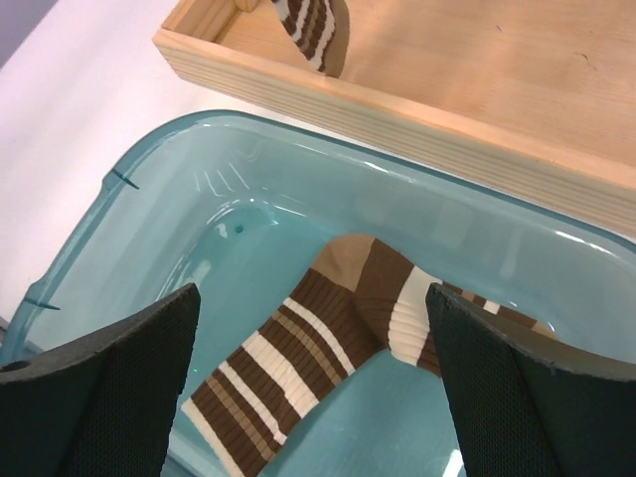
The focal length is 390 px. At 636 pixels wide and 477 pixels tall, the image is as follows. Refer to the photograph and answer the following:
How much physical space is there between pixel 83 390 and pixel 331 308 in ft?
0.688

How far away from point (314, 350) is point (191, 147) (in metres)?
0.170

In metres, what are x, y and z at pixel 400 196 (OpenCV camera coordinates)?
(0.052, -0.027, 0.240)

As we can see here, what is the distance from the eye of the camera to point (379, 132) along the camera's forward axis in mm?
309

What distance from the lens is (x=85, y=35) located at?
0.467 meters

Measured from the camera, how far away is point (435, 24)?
13.93 inches

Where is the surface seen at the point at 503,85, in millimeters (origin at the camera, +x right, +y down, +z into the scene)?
(154, -127, 317)

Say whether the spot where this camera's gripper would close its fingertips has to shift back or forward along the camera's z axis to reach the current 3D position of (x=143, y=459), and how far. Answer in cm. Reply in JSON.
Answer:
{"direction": "back", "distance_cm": 4.9}

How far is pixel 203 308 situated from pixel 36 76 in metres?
0.380

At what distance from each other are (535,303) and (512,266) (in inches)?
1.37

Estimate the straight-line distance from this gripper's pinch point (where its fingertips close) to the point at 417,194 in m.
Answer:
0.112

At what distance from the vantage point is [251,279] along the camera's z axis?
312mm

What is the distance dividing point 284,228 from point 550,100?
0.767 ft

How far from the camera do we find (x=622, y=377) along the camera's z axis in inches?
2.47

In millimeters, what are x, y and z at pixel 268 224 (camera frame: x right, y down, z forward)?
(-39, -13, 324)

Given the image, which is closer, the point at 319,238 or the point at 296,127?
the point at 296,127

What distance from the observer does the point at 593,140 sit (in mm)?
286

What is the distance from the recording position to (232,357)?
11.07 inches

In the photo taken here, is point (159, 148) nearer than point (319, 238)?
Yes

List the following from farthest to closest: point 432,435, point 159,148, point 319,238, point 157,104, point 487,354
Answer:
point 157,104, point 319,238, point 159,148, point 432,435, point 487,354

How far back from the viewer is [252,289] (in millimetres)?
309

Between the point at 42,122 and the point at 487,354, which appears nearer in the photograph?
the point at 487,354

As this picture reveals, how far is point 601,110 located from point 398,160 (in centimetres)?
18.7

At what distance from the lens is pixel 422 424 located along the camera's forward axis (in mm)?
251

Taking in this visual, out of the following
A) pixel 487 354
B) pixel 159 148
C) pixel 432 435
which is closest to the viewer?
pixel 487 354

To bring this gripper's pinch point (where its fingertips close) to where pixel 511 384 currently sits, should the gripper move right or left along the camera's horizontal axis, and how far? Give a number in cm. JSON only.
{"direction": "right", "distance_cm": 4.5}

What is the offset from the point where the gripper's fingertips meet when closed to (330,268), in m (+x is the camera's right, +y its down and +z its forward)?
(0.013, 0.001, 0.142)
